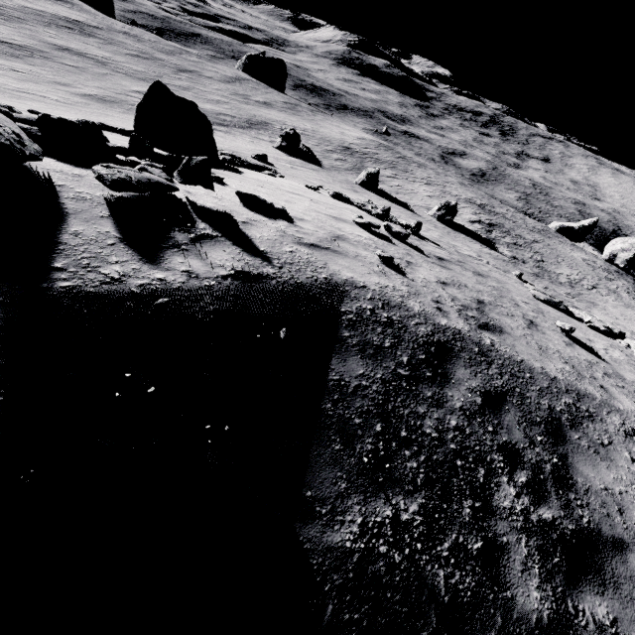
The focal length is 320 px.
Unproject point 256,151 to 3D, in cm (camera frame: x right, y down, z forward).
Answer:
(-632, -1722, 3291)

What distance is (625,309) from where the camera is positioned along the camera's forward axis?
3073 centimetres

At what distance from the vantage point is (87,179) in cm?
484

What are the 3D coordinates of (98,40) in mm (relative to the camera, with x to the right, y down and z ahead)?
(-37683, -47766, 54688)

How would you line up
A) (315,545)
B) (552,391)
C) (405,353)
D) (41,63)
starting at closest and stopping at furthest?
(315,545)
(405,353)
(552,391)
(41,63)

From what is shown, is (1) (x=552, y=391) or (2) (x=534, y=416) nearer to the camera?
(2) (x=534, y=416)

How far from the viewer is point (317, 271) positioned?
5281 mm

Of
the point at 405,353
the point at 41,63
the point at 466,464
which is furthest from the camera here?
the point at 41,63

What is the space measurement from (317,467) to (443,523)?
56.1 inches

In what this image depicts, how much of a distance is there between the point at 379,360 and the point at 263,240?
2.81m

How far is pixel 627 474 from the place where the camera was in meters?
4.84

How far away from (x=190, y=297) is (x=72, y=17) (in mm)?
93816

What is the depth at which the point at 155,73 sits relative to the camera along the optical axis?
1948 inches

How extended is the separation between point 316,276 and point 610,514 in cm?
511

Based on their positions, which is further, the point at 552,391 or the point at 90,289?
the point at 552,391

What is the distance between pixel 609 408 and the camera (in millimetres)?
6129

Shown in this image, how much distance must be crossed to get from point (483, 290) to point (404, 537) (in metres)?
8.84

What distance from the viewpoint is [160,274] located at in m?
3.64

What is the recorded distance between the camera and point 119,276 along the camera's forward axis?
11.0 ft

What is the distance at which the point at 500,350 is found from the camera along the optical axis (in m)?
5.95

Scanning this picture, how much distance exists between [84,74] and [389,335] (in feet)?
170

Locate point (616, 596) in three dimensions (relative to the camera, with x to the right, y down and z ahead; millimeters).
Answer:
(3128, 2921, 3320)

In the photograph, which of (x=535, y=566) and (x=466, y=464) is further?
(x=466, y=464)
